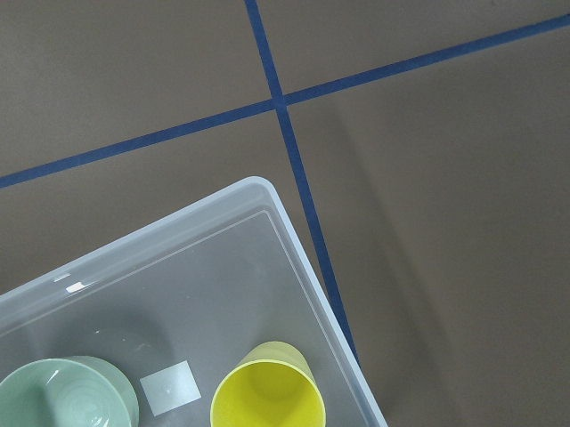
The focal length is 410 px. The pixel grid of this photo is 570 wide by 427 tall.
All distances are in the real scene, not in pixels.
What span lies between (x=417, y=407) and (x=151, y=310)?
24.5cm

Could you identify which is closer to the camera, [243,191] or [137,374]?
[243,191]

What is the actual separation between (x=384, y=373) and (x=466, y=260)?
0.121m

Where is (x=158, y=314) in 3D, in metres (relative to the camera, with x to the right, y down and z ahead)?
(-0.111, 0.087, 0.365)

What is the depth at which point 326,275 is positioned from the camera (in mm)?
361

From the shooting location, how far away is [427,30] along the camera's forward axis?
1.193 ft

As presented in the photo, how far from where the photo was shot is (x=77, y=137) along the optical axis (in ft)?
1.222

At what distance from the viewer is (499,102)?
360mm

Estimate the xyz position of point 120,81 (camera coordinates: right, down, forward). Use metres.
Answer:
(-0.148, -0.121, 0.372)

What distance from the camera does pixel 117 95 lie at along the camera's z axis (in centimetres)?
37.2

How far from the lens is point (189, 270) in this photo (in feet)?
1.197

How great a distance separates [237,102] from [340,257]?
165 millimetres

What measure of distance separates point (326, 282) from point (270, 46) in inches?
8.45

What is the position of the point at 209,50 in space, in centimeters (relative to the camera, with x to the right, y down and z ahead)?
(-6.8, -14.8, 37.0)

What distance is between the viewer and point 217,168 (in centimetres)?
36.7

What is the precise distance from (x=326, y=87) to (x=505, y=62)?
0.516ft

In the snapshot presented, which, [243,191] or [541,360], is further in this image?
[541,360]

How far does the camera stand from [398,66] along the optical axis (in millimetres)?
364

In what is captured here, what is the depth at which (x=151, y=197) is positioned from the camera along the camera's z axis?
0.369 metres

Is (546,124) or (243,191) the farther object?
(546,124)

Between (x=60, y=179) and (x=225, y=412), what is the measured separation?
0.813 feet
